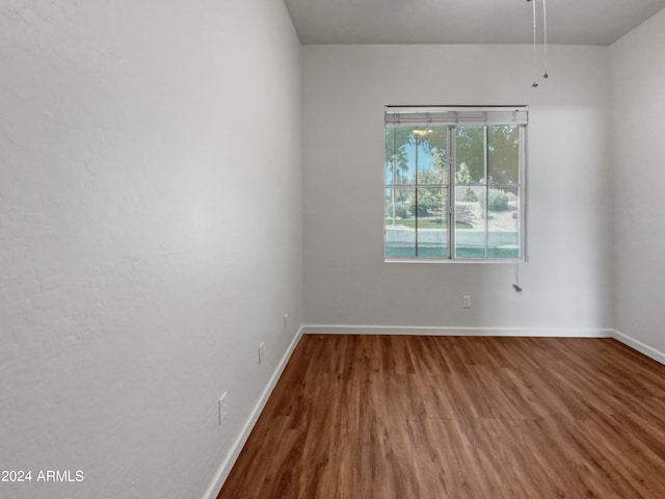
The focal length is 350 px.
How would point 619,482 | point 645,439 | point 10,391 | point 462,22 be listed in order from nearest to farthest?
point 10,391
point 619,482
point 645,439
point 462,22

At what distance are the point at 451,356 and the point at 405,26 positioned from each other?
9.91ft

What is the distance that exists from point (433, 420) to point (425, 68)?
326cm

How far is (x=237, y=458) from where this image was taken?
1.77 m

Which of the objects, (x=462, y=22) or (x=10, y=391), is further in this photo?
(x=462, y=22)

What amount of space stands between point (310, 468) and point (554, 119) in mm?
3848

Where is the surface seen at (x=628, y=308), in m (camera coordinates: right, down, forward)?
(2.87, 0.57, 3.44)

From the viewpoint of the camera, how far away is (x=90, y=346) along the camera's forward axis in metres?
0.83

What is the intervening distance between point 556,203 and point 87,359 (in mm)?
4057

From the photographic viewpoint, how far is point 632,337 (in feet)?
11.1

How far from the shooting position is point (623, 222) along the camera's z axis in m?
3.45

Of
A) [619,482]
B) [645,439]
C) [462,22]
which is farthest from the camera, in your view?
[462,22]

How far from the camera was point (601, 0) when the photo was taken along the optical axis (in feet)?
9.39

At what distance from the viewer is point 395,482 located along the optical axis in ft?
5.33

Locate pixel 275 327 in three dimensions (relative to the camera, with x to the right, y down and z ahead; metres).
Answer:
(-0.42, 0.59, 2.66)

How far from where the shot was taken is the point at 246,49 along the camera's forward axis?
197 cm

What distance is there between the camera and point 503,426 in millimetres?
2062

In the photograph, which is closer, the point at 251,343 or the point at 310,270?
the point at 251,343

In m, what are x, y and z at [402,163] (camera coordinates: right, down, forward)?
(0.75, -0.92, 3.79)

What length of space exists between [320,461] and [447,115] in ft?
11.0

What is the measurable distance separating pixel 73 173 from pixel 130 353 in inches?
19.6

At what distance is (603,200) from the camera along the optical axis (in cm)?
359

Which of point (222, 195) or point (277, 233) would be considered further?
point (277, 233)
